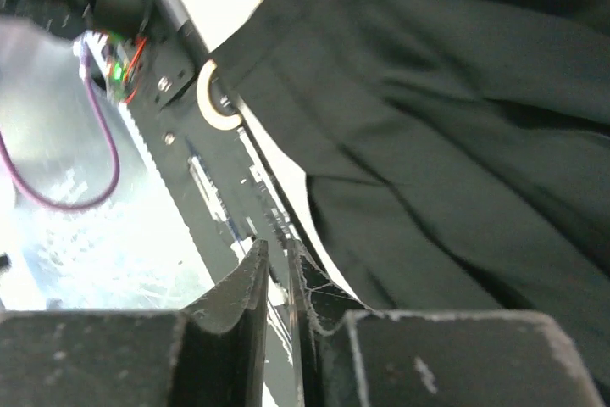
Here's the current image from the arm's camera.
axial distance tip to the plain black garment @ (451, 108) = 11.0 cm
